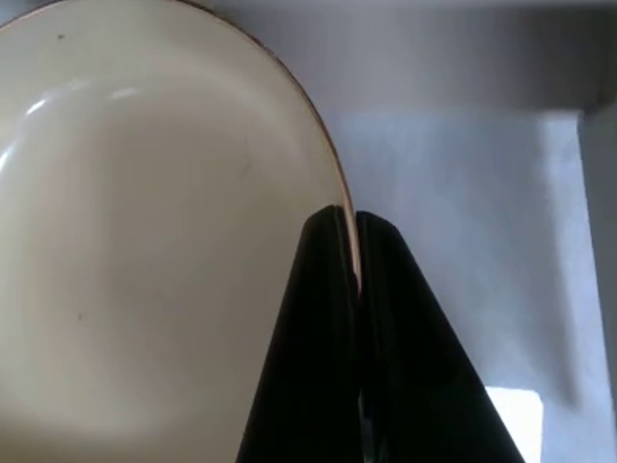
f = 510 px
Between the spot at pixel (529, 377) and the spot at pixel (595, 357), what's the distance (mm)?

83

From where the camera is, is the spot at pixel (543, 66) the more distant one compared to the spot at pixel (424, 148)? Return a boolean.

False

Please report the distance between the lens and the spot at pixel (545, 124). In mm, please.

641

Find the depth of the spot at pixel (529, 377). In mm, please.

644

